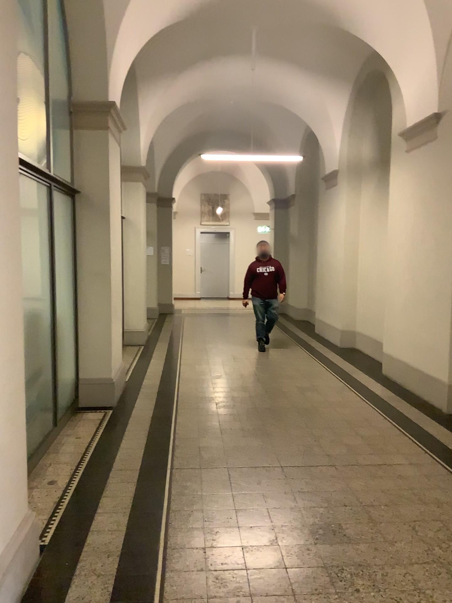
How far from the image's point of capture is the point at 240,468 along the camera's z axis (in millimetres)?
3629

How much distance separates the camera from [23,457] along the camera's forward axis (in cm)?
233

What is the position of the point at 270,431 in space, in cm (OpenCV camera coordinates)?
(40, 119, 438)

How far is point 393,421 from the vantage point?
4.62 meters

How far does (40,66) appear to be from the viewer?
3.87 metres

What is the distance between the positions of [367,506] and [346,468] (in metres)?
0.53

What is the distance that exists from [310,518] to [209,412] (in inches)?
80.2

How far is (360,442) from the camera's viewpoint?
413cm

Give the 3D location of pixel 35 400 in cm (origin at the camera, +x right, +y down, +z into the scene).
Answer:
(-153, 85, 403)

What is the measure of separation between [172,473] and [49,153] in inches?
110

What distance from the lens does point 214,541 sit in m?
2.70

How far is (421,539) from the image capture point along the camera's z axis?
277cm

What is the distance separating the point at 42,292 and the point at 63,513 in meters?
1.84

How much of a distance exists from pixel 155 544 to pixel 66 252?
102 inches

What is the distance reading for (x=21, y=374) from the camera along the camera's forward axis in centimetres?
231

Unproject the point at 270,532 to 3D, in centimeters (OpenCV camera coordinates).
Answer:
(26, 133, 281)

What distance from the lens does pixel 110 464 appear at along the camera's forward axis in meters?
3.68
